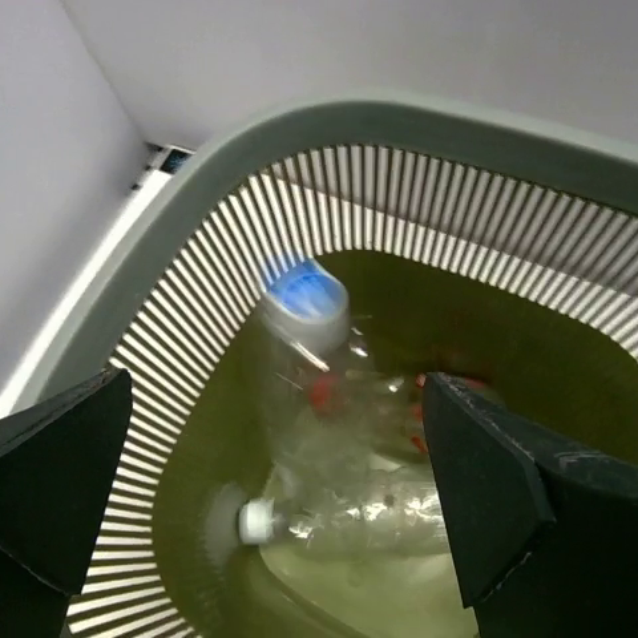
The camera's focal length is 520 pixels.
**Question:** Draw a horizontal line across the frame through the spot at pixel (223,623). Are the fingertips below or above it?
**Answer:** Above.

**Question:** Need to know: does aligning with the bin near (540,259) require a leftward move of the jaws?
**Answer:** Nope.

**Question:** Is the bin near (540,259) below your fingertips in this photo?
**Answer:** Nope.

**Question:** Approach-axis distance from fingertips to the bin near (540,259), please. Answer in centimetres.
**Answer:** ~9.9 centimetres.

